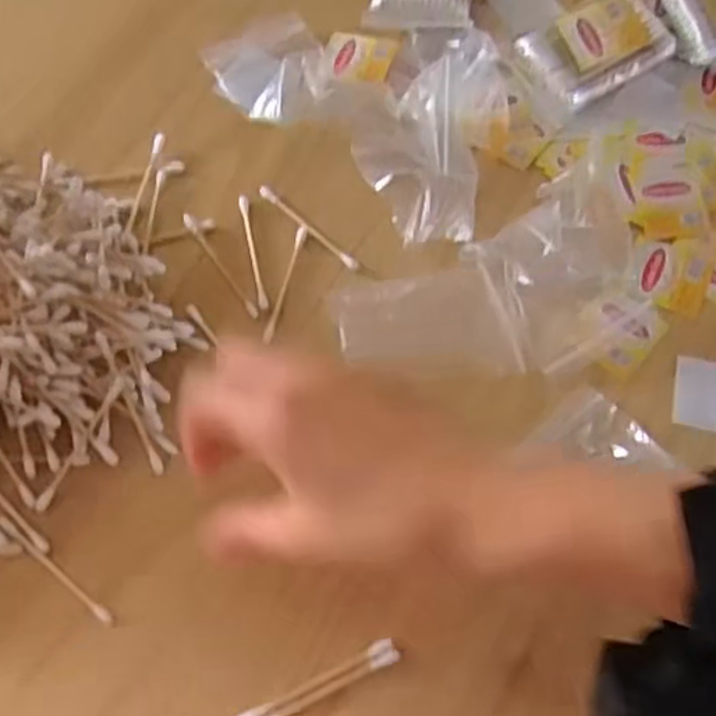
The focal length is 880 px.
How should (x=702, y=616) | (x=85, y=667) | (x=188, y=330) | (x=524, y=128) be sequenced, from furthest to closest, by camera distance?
(x=524, y=128) > (x=188, y=330) > (x=85, y=667) > (x=702, y=616)

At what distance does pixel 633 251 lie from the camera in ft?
1.512

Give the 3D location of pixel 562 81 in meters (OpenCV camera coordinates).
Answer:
(0.115, -0.156, 0.495)

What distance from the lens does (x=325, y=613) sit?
38.2 cm

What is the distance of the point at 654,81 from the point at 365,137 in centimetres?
17.0

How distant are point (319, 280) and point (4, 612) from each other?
21.4 cm

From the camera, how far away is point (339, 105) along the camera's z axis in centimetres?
48.5

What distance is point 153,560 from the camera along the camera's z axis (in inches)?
15.41

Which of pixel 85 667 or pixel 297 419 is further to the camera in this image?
pixel 85 667

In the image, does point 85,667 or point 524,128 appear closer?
point 85,667

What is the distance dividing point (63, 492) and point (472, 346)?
206mm

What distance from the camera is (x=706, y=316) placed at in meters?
0.449

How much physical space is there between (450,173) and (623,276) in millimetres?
105

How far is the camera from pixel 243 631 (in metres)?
0.376

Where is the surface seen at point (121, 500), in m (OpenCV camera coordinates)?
(-0.108, 0.066, 0.403)

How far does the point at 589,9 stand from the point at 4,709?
1.532 ft

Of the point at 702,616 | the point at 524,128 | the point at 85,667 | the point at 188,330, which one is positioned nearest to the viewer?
the point at 702,616

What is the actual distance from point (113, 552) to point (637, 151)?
13.56 inches

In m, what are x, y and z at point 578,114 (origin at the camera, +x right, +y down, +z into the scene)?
(0.124, -0.136, 0.493)

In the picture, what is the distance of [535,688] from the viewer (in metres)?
0.372

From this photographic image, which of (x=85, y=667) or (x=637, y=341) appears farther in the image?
(x=637, y=341)

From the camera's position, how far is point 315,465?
29.7 cm

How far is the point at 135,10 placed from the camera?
1.765ft
